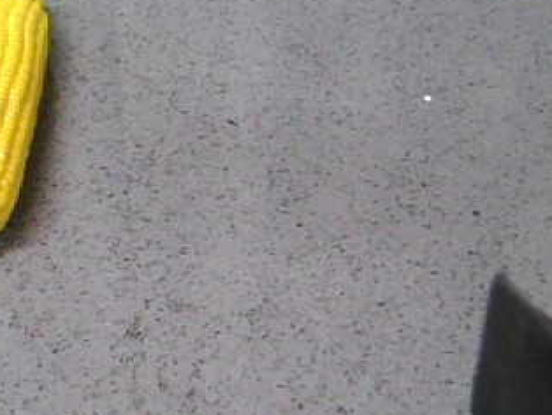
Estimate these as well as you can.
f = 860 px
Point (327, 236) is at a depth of 397 mm.
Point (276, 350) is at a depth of 356 mm.
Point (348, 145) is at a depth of 439 mm.
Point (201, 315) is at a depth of 363 mm.
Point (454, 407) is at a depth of 346 mm.
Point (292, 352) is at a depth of 356 mm.
